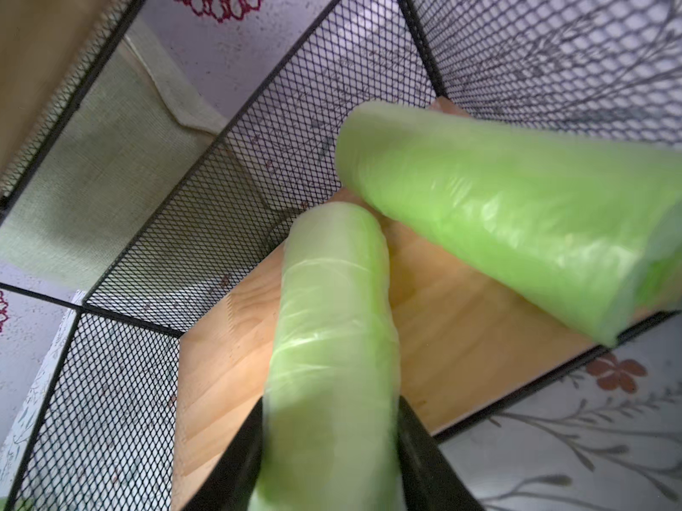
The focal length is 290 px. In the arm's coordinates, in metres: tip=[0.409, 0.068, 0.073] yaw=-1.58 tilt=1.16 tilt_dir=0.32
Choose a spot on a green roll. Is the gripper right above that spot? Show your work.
Green roll: pixel (329, 465)
Going straight down, the gripper lands at: (332, 413)
Offset right in the image ≈ 0.009 m
Offset up in the image ≈ -0.013 m
Image right, in the arm's axes = (cos(yaw), sin(yaw)) = (cos(-1.58), sin(-1.58)) = (-0.009, -1.000)
Image up, in the arm's axes = (-sin(yaw), cos(yaw)) = (1.000, -0.009)
Move = offset right * image right + offset up * image up = 0.009 * (-0.009, -1.000) + (-0.013) * (1.000, -0.009) = (-0.013, -0.009) m
Goal = tip + move = (0.409, 0.068) + (-0.013, -0.009) = (0.396, 0.059) m
Length of the move = sqrt((-0.013)^2 + (-0.009)^2) = 0.016 m
Lined up (within 0.02 m)? 0.016 < 0.02, so yes
